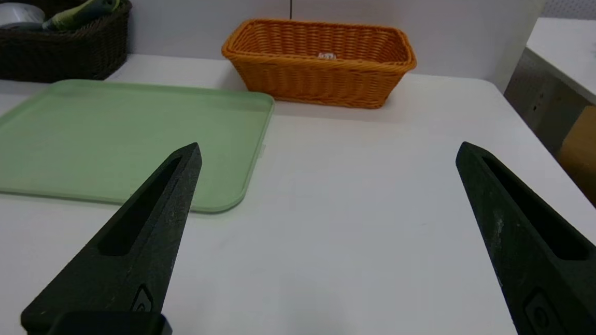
[INFO] more remote of the point at x=84, y=64 and the point at x=312, y=203: point at x=84, y=64
[INFO] the point at x=312, y=203 / the point at x=366, y=293 distance (cm): 11.7
[INFO] the point at x=360, y=53 depth value (cm): 62.9
